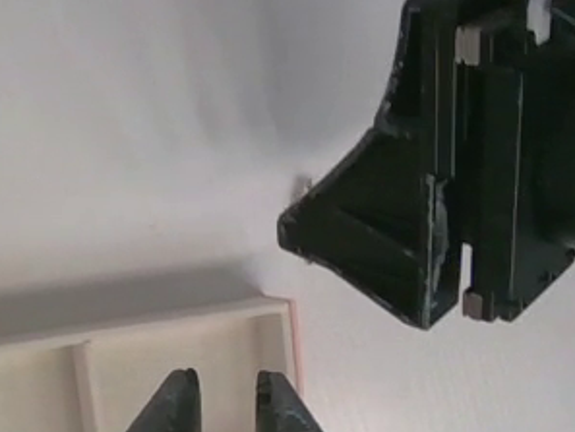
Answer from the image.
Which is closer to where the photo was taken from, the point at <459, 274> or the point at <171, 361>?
The point at <459, 274>
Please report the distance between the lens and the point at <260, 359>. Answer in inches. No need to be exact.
14 inches
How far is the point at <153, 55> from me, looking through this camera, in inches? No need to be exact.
14 inches
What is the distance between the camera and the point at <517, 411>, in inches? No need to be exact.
17 inches
